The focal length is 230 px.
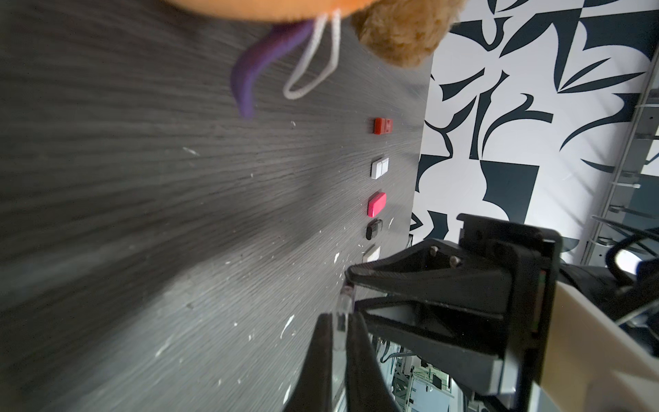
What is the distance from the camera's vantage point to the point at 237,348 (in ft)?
0.391

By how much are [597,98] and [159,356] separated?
853mm

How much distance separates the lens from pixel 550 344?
0.361 ft

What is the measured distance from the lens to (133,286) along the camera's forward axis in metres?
0.072

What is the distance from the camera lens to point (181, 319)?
88 millimetres

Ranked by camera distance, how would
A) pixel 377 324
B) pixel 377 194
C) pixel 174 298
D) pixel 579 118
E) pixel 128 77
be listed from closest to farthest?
pixel 128 77 < pixel 174 298 < pixel 377 324 < pixel 377 194 < pixel 579 118

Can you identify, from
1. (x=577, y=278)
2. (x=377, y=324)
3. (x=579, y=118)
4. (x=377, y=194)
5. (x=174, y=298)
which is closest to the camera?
(x=174, y=298)

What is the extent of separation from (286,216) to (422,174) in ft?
2.195

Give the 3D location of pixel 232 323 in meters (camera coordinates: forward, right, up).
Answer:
(0.113, -0.051, -0.058)

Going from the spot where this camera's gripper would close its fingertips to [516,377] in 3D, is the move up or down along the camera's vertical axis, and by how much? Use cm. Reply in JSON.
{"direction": "down", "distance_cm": 3.2}

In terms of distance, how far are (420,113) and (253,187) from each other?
1.764 ft

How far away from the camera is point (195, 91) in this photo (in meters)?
0.080

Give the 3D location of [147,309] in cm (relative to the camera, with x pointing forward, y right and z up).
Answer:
(7.7, -6.3, -3.5)

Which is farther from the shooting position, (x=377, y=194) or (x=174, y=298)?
(x=377, y=194)

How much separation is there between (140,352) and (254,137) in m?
0.085

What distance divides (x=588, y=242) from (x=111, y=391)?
87.9cm

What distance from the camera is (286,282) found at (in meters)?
0.150

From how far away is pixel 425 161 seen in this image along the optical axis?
2.357ft

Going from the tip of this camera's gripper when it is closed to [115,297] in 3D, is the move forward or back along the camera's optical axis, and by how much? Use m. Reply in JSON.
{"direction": "back", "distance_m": 0.027}

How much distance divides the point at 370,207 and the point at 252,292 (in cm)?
19.0

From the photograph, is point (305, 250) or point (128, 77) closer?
point (128, 77)

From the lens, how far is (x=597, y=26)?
512 millimetres

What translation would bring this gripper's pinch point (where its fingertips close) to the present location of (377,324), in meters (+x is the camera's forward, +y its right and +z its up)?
(0.026, 0.022, -0.011)

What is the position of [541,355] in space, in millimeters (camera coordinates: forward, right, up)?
(112, 100, -72)

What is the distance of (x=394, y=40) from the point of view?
5.06 inches

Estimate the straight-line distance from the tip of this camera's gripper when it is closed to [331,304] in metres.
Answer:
0.141

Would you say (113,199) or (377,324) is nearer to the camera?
(113,199)
